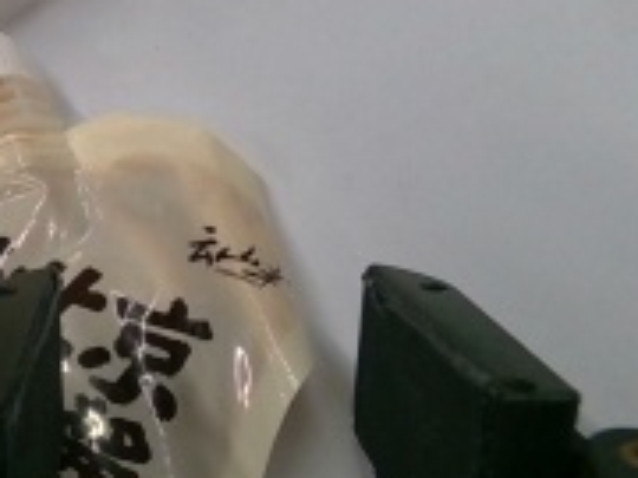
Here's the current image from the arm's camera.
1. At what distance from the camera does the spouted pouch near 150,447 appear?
3.9 in
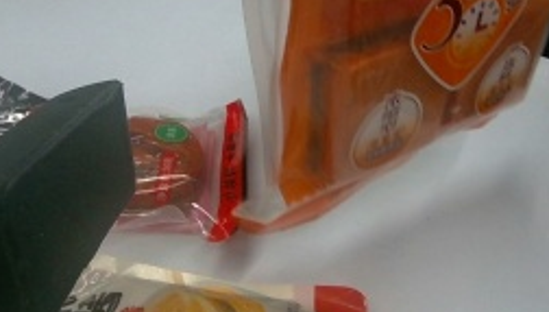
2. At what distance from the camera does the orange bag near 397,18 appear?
6.2 in
